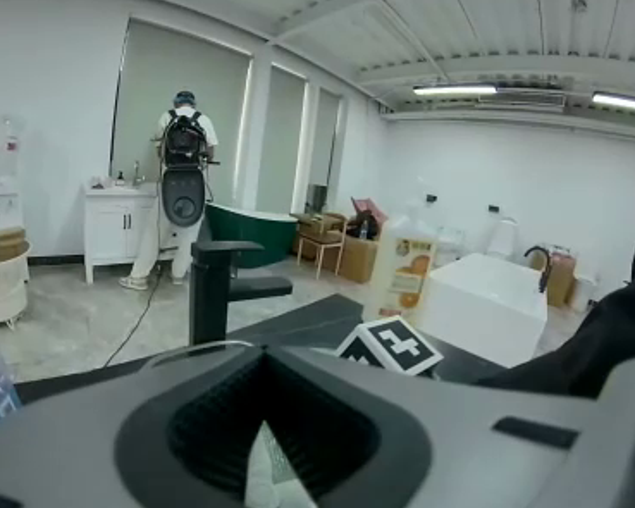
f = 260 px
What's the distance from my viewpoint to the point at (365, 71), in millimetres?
3520 millimetres, roughly.
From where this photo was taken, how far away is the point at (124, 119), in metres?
Roughly 1.848 metres.
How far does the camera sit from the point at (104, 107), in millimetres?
I'd say 1645 millimetres.
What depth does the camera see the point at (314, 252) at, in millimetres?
Somewhere near 3139 millimetres.
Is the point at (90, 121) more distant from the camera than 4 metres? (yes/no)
no
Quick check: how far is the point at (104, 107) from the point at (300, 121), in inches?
Close to 103.2 inches.
